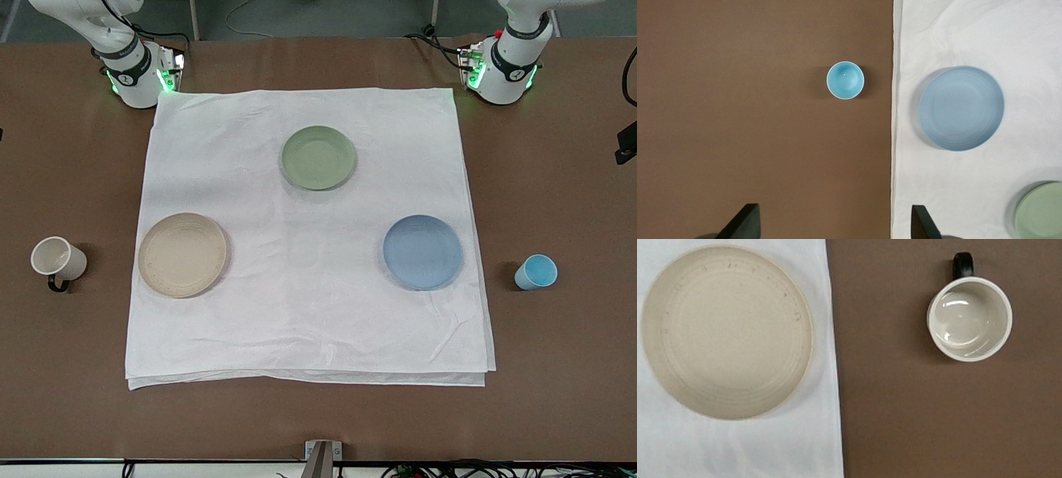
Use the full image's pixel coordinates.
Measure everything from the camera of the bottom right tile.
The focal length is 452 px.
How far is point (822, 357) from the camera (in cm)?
60.4
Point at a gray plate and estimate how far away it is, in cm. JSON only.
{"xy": [728, 331], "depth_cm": 59.3}
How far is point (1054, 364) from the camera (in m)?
0.60
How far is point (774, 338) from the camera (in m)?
0.60
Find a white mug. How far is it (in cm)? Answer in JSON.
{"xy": [969, 318], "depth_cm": 59.2}
